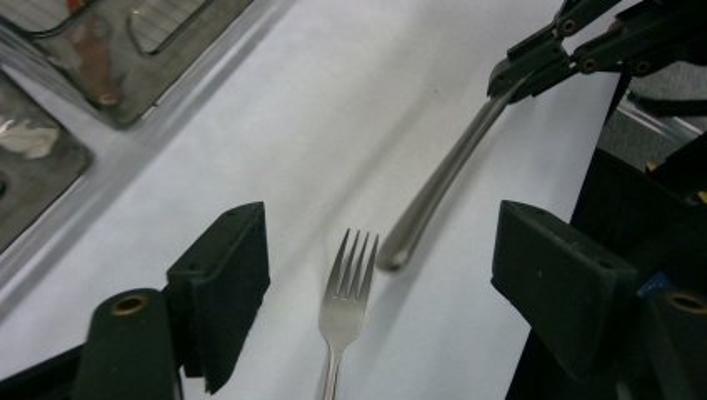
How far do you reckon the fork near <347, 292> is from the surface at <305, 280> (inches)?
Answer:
0.9 inches
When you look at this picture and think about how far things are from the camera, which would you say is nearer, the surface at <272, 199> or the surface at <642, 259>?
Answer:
the surface at <272, 199>
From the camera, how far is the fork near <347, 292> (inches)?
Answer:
8.0 inches
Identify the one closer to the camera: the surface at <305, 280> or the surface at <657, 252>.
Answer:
the surface at <305, 280>
